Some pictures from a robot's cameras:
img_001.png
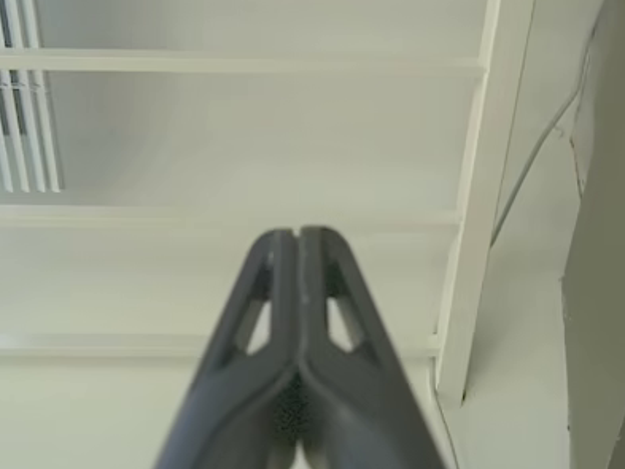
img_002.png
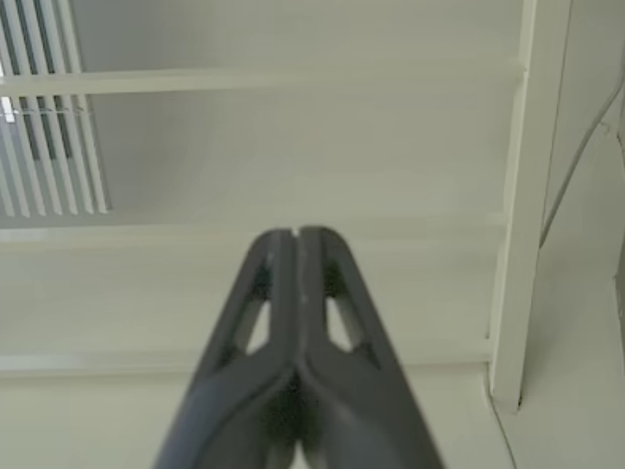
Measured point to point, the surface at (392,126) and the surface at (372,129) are 2.7 cm apart.
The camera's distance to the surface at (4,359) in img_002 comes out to 106.3 cm.
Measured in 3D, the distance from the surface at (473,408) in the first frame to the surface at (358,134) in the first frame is 41.1 cm.
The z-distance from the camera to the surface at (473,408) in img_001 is 108.6 cm.
